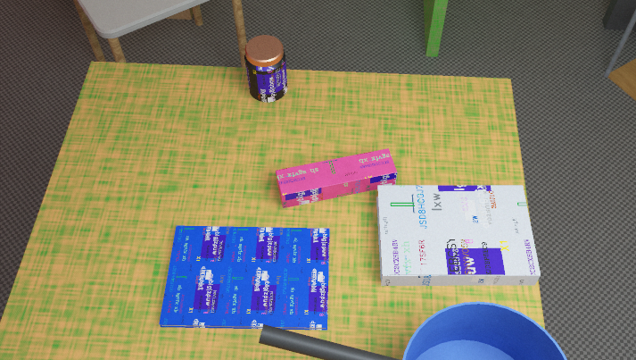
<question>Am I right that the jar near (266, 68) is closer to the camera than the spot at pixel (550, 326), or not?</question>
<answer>yes</answer>
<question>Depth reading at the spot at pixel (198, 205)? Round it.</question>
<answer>Depth: 104 centimeters.</answer>
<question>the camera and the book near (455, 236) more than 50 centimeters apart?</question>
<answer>yes</answer>
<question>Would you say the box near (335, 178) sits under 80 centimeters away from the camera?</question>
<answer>no</answer>
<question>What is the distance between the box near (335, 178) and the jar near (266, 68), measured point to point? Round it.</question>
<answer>They're about 22 centimeters apart.</answer>
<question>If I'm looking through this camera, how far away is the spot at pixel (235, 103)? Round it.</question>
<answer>Depth: 115 centimeters.</answer>
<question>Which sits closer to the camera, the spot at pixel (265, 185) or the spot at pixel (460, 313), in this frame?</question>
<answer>Pretty sure it's the spot at pixel (460, 313).</answer>
